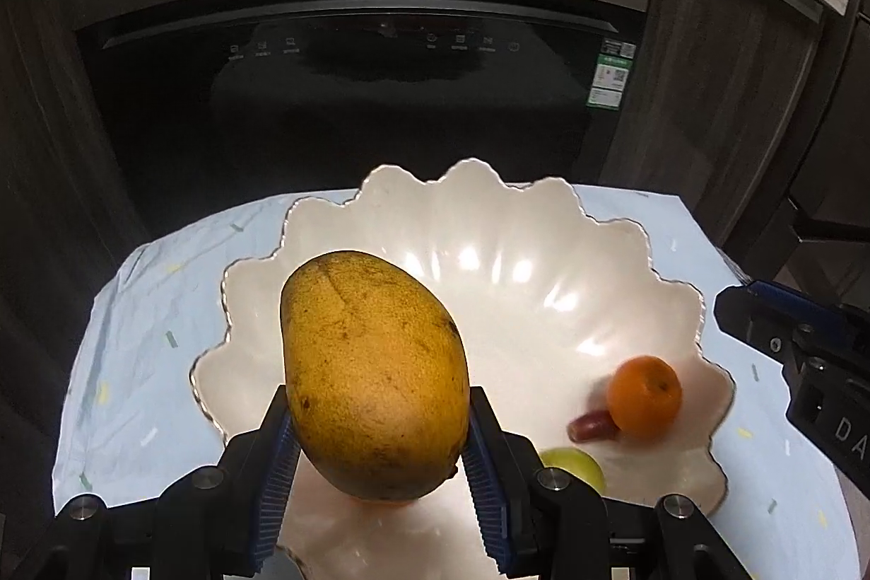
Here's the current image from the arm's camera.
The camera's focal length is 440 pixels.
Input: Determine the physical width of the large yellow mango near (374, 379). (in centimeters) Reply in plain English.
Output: The large yellow mango near (374, 379) has a width of 4.5 centimeters.
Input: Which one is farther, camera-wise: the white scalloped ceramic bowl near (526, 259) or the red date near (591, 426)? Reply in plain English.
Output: Checking the white scalloped ceramic bowl near (526, 259) against the red date near (591, 426), the farther from the camera turns out to be the white scalloped ceramic bowl.
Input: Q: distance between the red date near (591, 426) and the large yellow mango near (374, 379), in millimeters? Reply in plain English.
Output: The segment joining the red date near (591, 426) and the large yellow mango near (374, 379) has a length of 181 millimeters.
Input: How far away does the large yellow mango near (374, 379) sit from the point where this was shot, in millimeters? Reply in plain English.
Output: The distance from the camera to the large yellow mango near (374, 379) is 95 millimeters.
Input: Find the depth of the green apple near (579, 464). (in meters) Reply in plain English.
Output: The camera is separated from the green apple near (579, 464) by 0.175 meters.
